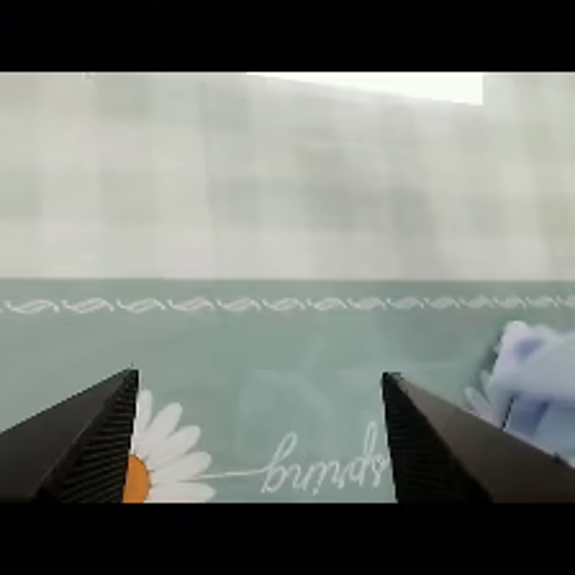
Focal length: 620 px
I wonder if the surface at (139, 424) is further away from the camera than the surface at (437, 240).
Nope
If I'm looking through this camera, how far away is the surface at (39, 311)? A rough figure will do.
39 cm
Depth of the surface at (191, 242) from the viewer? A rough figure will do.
44 cm
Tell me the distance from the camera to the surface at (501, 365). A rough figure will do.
50 cm
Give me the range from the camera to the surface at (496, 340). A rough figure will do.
50 cm
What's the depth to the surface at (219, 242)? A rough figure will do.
44 cm
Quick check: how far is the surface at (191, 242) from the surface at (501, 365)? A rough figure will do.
27 cm
